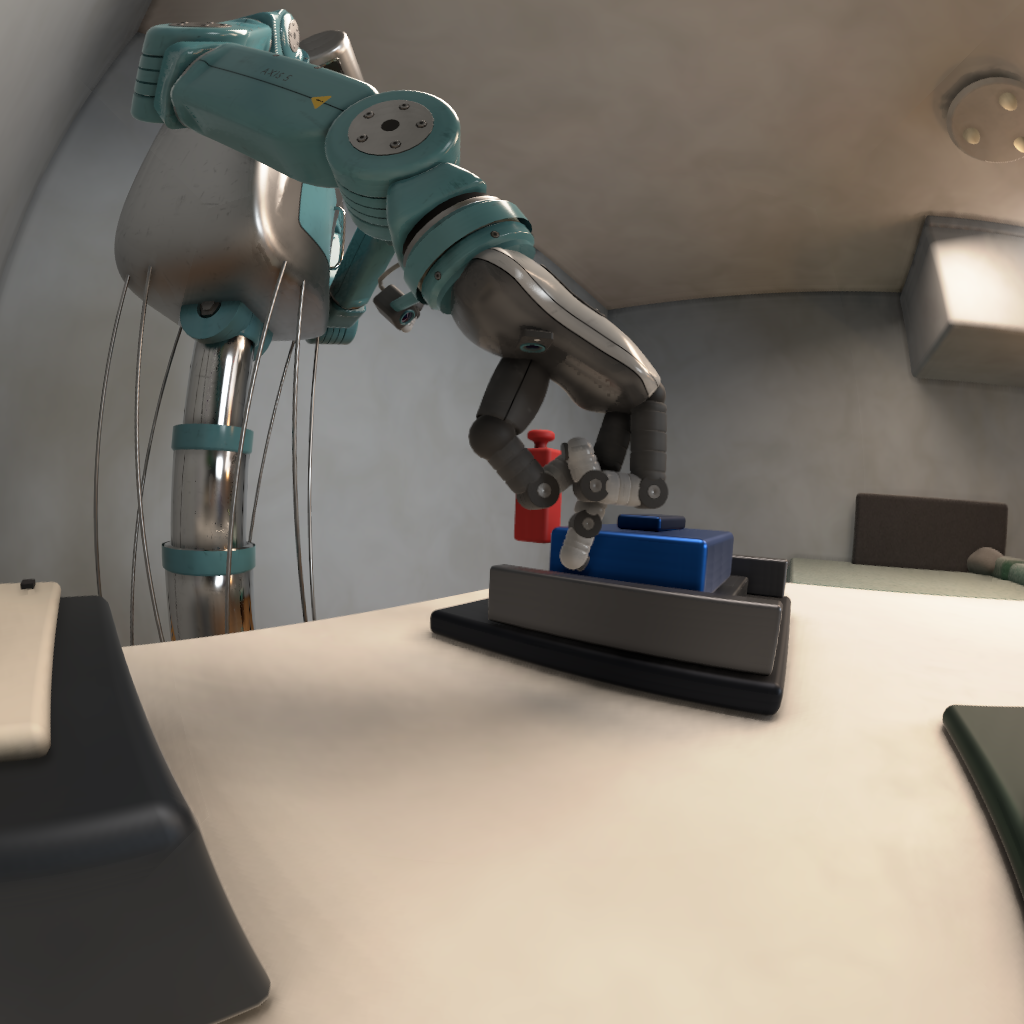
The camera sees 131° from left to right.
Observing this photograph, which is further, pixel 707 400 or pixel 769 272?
pixel 707 400

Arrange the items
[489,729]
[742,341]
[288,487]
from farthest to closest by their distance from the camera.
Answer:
[742,341], [288,487], [489,729]

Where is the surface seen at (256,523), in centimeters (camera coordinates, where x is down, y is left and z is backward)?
(4.4, 97.3, -152.1)

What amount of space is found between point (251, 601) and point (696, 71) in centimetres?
236.8

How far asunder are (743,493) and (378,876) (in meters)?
3.712

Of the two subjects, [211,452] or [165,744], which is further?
[211,452]

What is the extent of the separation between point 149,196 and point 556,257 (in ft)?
10.566

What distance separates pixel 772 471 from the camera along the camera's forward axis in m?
3.127

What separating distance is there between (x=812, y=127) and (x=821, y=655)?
2481 millimetres

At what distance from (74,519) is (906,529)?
4.488m

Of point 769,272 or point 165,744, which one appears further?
point 769,272

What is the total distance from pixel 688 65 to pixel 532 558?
3025 mm

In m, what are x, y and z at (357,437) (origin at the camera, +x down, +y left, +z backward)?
(-0.329, 0.683, -1.887)

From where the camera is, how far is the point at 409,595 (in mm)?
2195

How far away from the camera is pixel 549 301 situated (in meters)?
0.179

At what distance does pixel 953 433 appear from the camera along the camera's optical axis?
2.195 m

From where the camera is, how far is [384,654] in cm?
25.1

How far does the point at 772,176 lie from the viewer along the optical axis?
1.685 metres

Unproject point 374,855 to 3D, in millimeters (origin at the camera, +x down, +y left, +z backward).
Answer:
(92, 37, -92)

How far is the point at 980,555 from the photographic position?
1.917 meters

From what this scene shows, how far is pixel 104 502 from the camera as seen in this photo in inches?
40.57

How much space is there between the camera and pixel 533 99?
4.769 ft

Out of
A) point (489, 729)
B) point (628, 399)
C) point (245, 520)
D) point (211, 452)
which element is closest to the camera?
point (489, 729)
